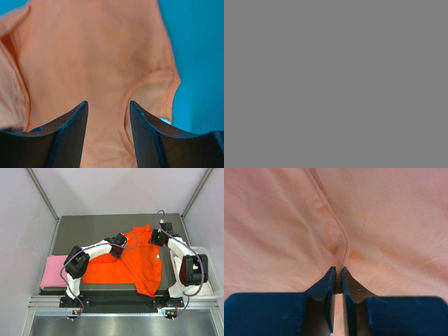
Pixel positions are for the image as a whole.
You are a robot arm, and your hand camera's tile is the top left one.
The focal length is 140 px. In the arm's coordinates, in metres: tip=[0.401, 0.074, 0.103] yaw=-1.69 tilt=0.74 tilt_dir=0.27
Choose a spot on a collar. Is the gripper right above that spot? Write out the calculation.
Collar: pixel (147, 91)
Where the gripper would land: (125, 88)
Gap right in the picture ≈ 0.034 m
Gap up in the picture ≈ -0.002 m
Picture right, in the arm's axes = (cos(yaw), sin(yaw)) = (cos(-1.69), sin(-1.69)) = (-0.119, -0.993)
Picture up, in the arm's axes = (-sin(yaw), cos(yaw)) = (0.993, -0.119)
Move = gap right × picture right + gap up × picture up = 0.034 × (-0.119, -0.993) + (-0.002) × (0.993, -0.119) = (-0.006, -0.034) m
Target = tip + move = (0.401, 0.074) + (-0.006, -0.034) = (0.395, 0.040) m
Length of the move = √((-0.006)² + (-0.034)²) = 0.035 m
Lined up (within 0.02 m)? 0.035 ≥ 0.02, so no
